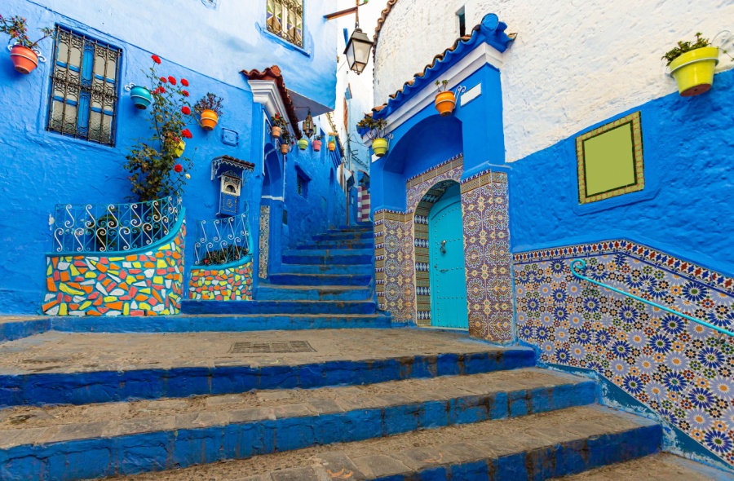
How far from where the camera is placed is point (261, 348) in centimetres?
335

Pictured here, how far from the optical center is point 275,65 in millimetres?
7020

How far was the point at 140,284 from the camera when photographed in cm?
453

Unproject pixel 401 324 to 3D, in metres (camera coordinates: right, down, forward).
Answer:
(0.53, 1.29, 5.77)

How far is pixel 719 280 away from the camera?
7.99ft

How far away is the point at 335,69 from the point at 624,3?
670cm

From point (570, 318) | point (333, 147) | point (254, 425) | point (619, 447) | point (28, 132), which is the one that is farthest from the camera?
point (333, 147)

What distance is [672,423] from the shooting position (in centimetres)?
264

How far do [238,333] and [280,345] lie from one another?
3.37 feet

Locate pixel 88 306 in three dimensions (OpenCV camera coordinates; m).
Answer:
(-3.18, 0.76, 4.27)

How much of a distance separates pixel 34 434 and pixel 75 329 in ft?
9.25

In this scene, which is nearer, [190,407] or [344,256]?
[190,407]

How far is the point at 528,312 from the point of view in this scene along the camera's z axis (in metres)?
3.88

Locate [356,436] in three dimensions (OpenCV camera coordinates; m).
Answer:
(-0.06, 1.16, 2.22)

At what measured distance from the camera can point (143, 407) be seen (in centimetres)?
217

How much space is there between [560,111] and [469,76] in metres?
1.41

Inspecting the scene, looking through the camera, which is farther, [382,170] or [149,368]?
[382,170]

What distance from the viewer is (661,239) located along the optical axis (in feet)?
9.22

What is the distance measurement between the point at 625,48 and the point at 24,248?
6.48 m

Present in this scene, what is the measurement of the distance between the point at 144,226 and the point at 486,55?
4.88 metres

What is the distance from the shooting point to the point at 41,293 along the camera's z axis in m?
4.28

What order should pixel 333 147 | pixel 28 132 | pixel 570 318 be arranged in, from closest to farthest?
pixel 570 318 < pixel 28 132 < pixel 333 147

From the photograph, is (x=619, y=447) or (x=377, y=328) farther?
(x=377, y=328)
